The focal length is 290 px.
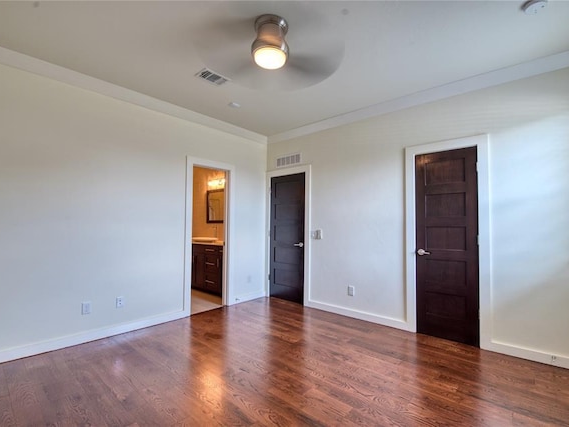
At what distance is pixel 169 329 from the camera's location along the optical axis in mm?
3432

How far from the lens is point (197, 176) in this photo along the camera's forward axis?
624 centimetres

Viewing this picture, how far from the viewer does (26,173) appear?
8.99 ft

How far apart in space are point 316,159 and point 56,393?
12.2ft

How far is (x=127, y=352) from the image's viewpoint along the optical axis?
2823 millimetres

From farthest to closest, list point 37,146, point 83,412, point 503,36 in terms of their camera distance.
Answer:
1. point 37,146
2. point 503,36
3. point 83,412

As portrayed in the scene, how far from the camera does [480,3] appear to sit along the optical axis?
198 centimetres

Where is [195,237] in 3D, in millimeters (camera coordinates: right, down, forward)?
(-1860, 501, 6195)

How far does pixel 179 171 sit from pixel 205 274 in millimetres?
2072

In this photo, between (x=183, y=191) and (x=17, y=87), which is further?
(x=183, y=191)

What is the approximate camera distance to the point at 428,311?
3.25m

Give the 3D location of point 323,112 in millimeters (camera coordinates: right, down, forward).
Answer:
(525, -1354, 3935)

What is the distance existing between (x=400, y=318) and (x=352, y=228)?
1228mm

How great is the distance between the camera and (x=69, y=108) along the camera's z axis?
9.80ft

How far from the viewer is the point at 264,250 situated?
16.5 ft

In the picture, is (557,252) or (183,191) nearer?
(557,252)

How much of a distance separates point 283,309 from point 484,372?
2.46 meters

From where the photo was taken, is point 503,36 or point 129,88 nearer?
point 503,36

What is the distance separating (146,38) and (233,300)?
3.47 m

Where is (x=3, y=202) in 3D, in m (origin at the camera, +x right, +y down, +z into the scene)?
(-2.46, -0.10, 2.62)

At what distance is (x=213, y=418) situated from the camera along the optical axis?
6.13 ft

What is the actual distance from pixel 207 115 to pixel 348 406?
368cm

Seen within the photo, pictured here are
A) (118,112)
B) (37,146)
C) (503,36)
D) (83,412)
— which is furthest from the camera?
(118,112)
